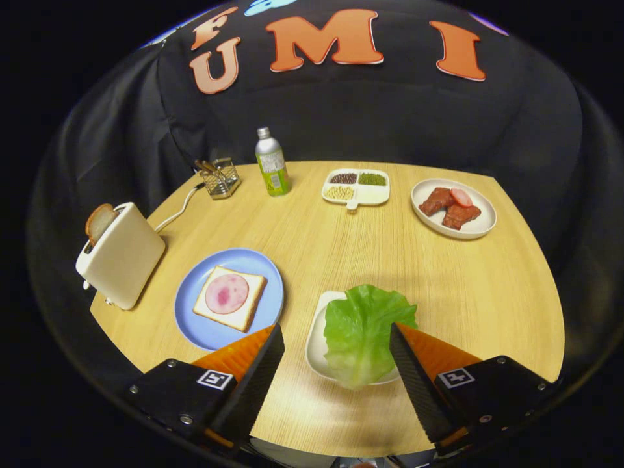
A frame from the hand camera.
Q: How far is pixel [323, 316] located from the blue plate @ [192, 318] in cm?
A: 22.3 cm
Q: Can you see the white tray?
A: yes
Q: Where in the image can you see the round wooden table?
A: [371, 253]
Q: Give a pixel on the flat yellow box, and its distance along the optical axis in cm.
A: I can't answer that: there isn't a flat yellow box in the photo.
